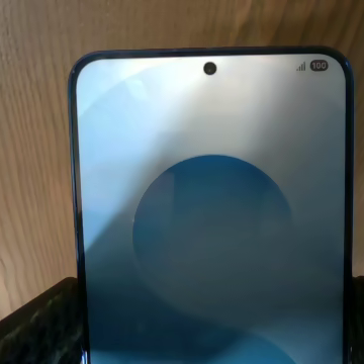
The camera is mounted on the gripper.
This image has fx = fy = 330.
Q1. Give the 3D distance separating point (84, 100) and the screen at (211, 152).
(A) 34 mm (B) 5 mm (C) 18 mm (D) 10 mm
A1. A

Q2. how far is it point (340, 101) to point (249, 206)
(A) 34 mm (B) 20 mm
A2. A

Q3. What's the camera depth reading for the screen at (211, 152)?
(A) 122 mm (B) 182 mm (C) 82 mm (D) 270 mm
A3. C

